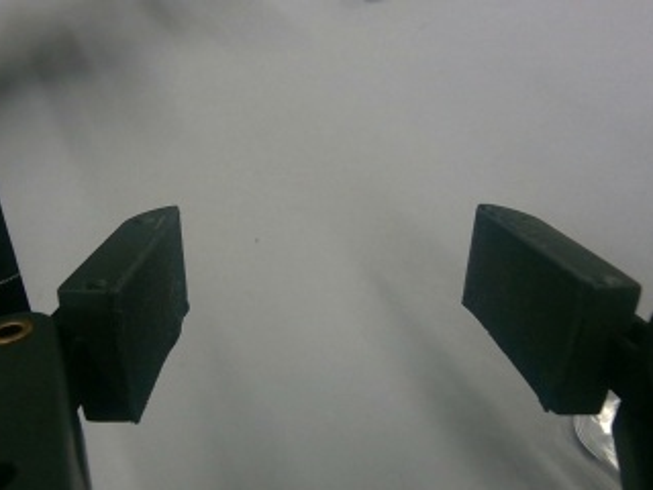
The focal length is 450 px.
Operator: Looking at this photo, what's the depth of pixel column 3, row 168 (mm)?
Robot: About 276 mm
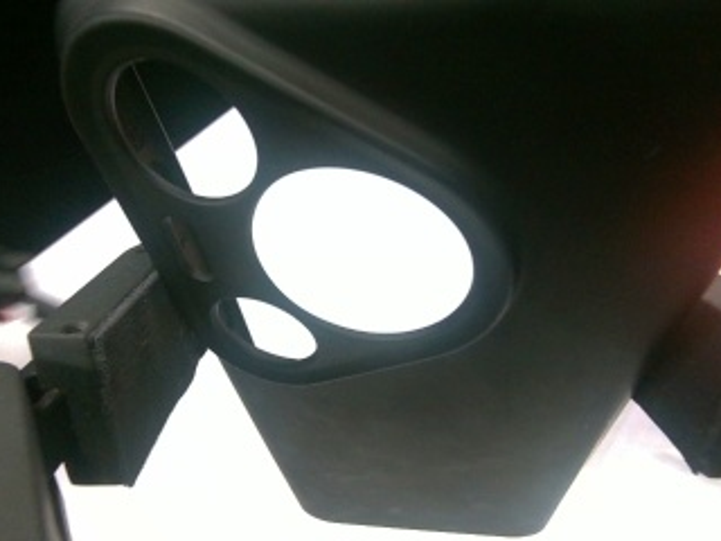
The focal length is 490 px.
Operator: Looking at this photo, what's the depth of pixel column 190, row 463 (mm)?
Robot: About 328 mm
